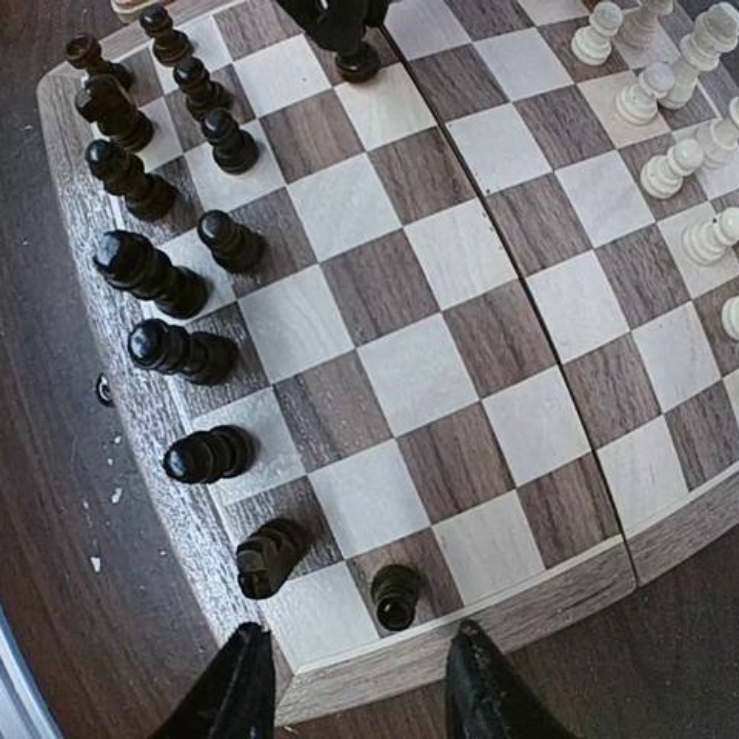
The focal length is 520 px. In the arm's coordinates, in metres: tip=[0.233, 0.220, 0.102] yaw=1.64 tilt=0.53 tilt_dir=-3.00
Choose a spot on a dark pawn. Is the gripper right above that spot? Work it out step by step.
Dark pawn: pixel (394, 595)
Spot straight below the gripper: (367, 561)
Gap right in the image ≈ 0.009 m
Gap up in the image ≈ -0.005 m
Image right, in the arm's axes = (cos(yaw), sin(yaw)) = (cos(1.64), sin(1.64)) = (-0.069, 0.998)
Image up, in the arm's axes = (-sin(yaw), cos(yaw)) = (-0.998, -0.069)
Move = gap right * image right + gap up * image up = 0.009 * (-0.069, 0.998) + (-0.005) * (-0.998, -0.069) = (0.004, 0.009) m
Goal = tip + move = (0.233, 0.220) + (0.004, 0.009) = (0.237, 0.229) m
Length of the move = sqrt(0.004^2 + 0.009^2) = 0.010 m
Lined up (within 0.02 m)? 0.010 < 0.02, so yes
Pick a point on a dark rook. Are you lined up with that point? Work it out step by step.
Dark rook: pixel (268, 556)
Spot straight below the gripper: (367, 561)
Gap right in the image ≈ -0.024 m
Gap up in the image ≈ 0.010 m
Image right, in the arm's axes = (cos(yaw), sin(yaw)) = (cos(1.64), sin(1.64)) = (-0.069, 0.998)
Image up, in the arm's axes = (-sin(yaw), cos(yaw)) = (-0.998, -0.069)
Move = gap right * image right + gap up * image up = -0.024 * (-0.069, 0.998) + 0.010 * (-0.998, -0.069) = (-0.008, -0.025) m
Goal = tip + move = (0.233, 0.220) + (-0.008, -0.025) = (0.225, 0.195) m
Length of the move = sqrt((-0.008)^2 + (-0.025)^2) = 0.026 m
Lined up (within 0.02 m)? 0.026 >= 0.02, so no
